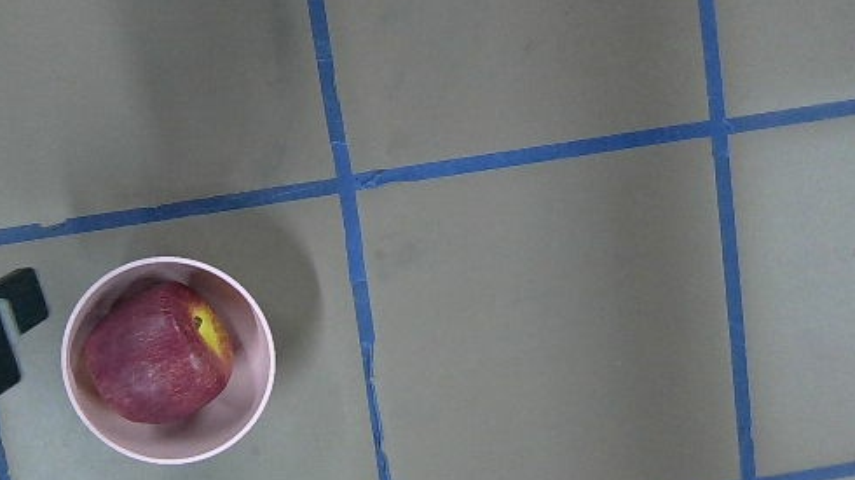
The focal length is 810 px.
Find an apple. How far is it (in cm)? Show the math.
Location: (159, 351)
Opposite edges: (100, 396), (215, 316)
Apparent size = √((215 - 100)² + (396 - 316)²) = 140 px
True size ≈ 7.7 cm
Depth = focal length × true size / apparent size = 810 × 7.7 / 140 = 44.5 cm
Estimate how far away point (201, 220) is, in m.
0.50
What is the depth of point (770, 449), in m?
0.53
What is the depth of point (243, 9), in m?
0.48
